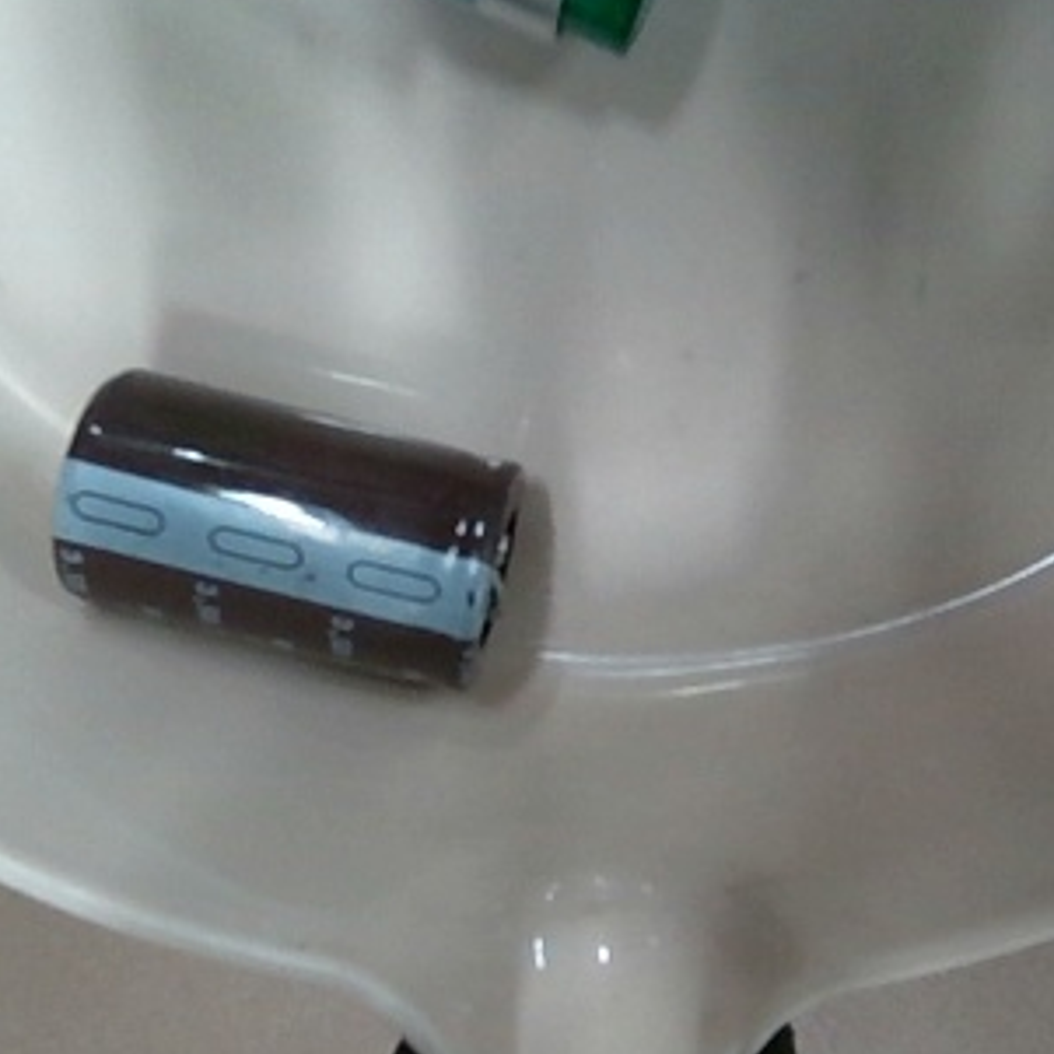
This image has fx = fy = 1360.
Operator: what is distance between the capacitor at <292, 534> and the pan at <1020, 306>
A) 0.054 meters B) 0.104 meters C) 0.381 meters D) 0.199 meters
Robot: B
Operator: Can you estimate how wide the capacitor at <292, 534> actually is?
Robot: 0.031 meters
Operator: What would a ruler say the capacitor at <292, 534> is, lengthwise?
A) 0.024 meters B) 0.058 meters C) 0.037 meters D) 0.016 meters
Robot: B
